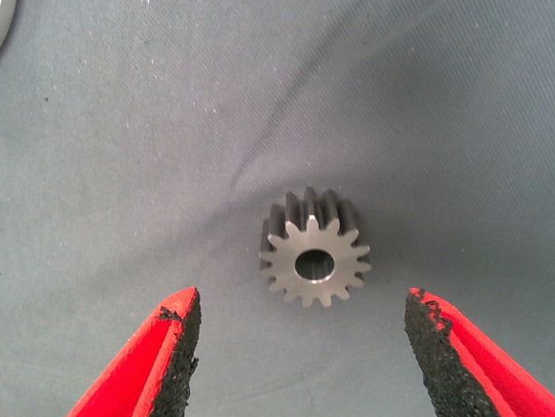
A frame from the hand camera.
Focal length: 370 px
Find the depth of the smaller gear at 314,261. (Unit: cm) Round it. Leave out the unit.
15

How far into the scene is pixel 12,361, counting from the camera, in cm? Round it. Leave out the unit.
21

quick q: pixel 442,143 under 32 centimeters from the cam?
Yes

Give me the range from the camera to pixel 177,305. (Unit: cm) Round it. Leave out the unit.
8

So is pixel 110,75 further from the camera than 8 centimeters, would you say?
Yes

